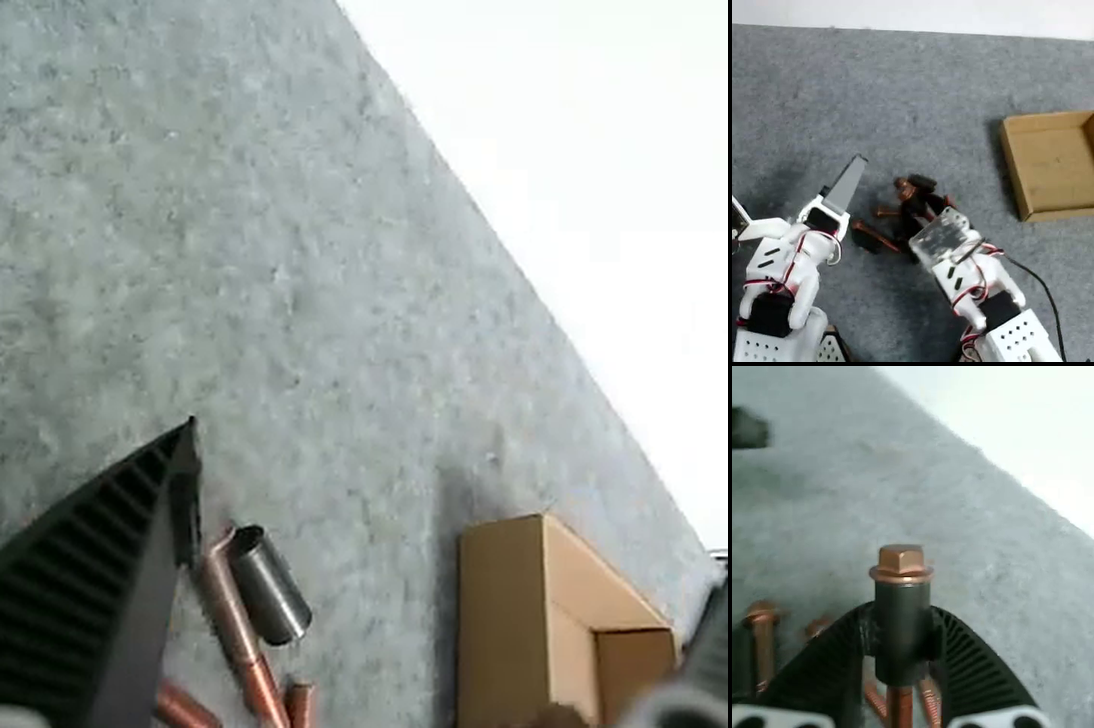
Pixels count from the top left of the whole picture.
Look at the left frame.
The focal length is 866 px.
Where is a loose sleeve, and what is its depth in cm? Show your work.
Pixel: (268, 584)
Opposite edges: (236, 531), (294, 642)
Span in the image = √((294 − 236)² + (642 − 531)²) = 125 px
Actual span ≈ 3.7 cm
Depth = focal length × actual span ÷ span in the image = 866 × 3.7 ÷ 125 = 25.6 cm
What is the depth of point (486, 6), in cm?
43.0
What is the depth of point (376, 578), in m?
0.33
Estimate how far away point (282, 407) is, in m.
0.31
